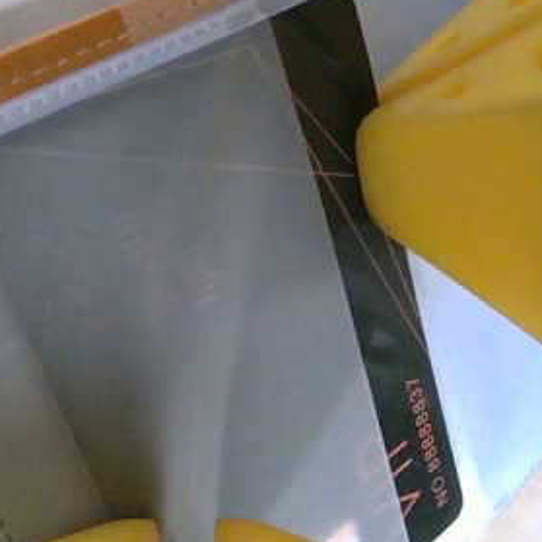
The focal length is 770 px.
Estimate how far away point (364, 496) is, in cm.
11.0
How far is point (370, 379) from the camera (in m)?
0.11
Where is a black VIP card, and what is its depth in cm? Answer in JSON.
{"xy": [319, 35], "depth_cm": 10.2}
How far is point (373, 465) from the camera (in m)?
0.11
